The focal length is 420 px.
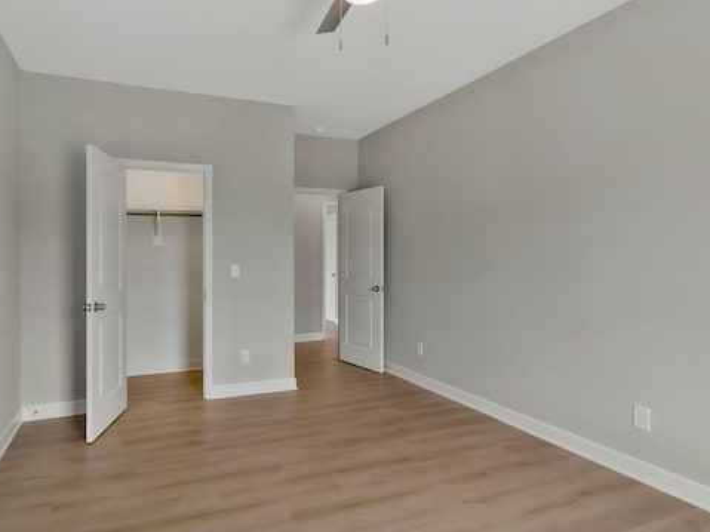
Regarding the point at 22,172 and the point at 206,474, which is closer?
the point at 206,474

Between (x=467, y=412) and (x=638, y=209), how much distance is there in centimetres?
196

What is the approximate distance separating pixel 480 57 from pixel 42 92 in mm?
3410

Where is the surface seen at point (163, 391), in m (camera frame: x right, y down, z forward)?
(-1.81, 1.19, 3.79)

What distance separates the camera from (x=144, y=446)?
2.72 metres

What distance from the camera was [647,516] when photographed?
89.8 inches

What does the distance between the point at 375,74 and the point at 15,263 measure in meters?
3.15

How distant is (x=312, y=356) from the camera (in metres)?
5.49

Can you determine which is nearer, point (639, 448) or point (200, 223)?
point (639, 448)

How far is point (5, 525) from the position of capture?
1832 millimetres

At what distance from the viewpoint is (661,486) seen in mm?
2535

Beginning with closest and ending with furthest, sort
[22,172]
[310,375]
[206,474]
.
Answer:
[206,474]
[22,172]
[310,375]

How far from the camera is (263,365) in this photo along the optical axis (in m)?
3.96

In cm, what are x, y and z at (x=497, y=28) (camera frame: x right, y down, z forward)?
(91, -155, 286)

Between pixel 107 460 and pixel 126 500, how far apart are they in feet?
1.78

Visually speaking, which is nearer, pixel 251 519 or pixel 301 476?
pixel 251 519

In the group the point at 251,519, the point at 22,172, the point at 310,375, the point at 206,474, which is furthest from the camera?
the point at 310,375

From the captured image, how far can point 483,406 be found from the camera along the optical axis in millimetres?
3622

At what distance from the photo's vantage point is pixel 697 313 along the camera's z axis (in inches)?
94.7

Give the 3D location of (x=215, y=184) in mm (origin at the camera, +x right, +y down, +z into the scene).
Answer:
(-1278, -741, 3710)

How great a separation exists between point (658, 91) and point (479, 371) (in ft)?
7.43

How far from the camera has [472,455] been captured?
285cm

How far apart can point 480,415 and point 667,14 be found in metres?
2.87
